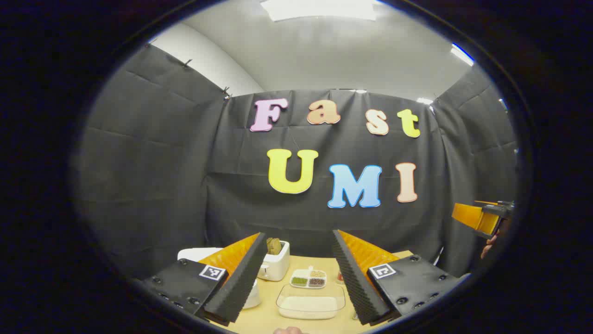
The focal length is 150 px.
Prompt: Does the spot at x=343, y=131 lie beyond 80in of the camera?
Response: No

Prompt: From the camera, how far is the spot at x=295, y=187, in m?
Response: Maybe 0.995m.

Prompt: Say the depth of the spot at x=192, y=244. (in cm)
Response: It's about 81.5cm away.

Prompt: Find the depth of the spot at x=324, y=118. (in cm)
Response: Roughly 105.5cm.

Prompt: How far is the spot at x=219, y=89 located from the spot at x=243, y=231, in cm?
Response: Looks like 151.1cm.

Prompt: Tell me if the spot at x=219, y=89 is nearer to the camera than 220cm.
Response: Yes

